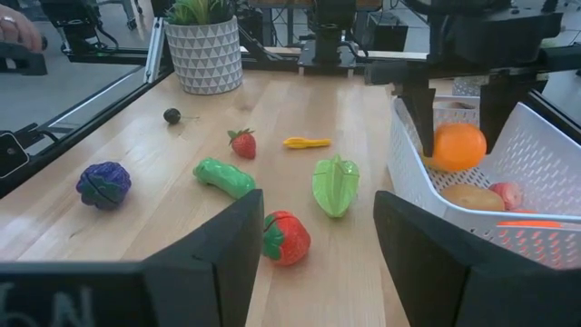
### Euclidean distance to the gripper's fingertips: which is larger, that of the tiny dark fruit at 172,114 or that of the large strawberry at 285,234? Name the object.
The tiny dark fruit.

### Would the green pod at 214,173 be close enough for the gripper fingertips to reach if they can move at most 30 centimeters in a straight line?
Yes.

